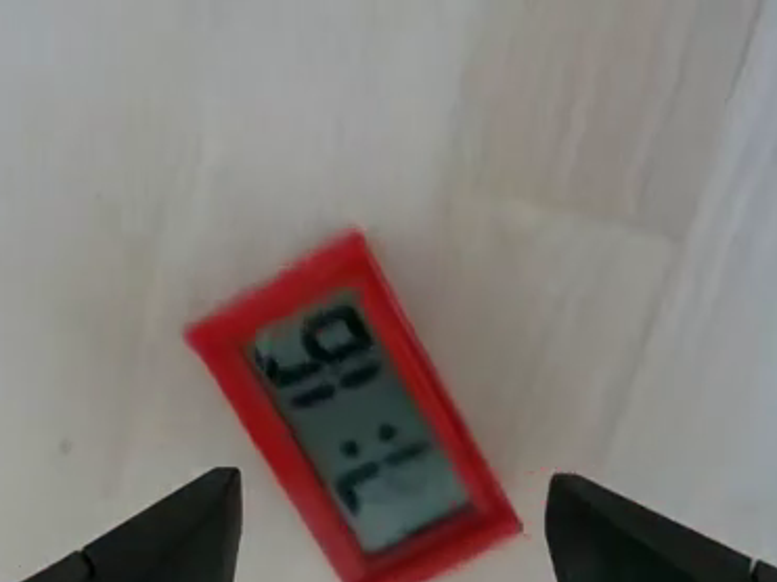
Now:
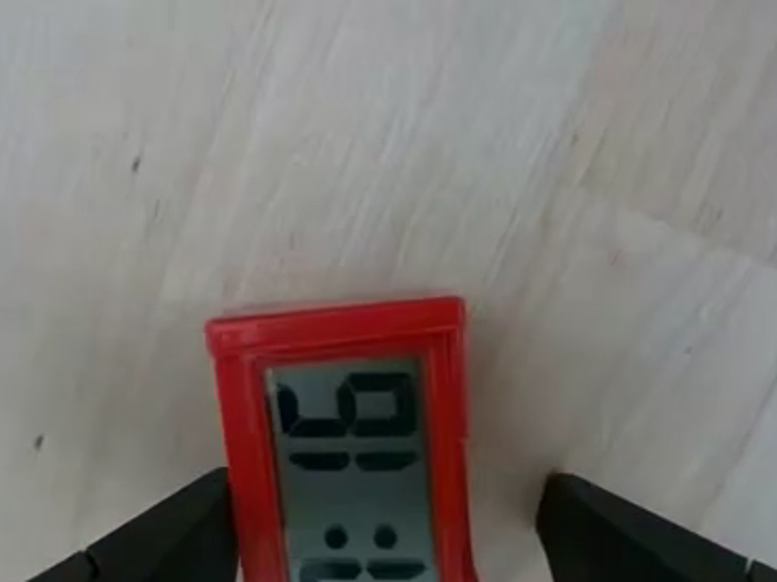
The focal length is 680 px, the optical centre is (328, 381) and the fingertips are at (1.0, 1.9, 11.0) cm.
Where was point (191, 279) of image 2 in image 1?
[171, 292]
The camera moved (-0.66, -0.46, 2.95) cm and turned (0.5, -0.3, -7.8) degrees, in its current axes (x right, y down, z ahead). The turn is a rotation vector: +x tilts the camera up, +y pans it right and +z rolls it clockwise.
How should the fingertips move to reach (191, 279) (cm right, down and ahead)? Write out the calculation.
Same point in image 1: (171, 292)
Lens distortion: small
With the camera's turn undone = (171, 292) rotated by (-0.5, 0.3, 7.8) degrees = (188, 278)
Disparity in x = 188 − 191 = -3 px, too small to triangulate
Depth ≈ 9.1 cm
Right of the camera = (x − centre x) × depth / focal length = (191 − 328) × 9.1 / 680 = -1.8 cm
Down from the camera = (y − centre y) × depth / focal length = (279 − 381) × 9.1 / 680 = -1.4 cm
From the fingertips = (right, down, depth) − fingertips = (-1.8, -1.4, 9.1) − (1.0, 1.9, 11.0) = (-2.8, -3.3, -1.9) cm
Between the fingers? no
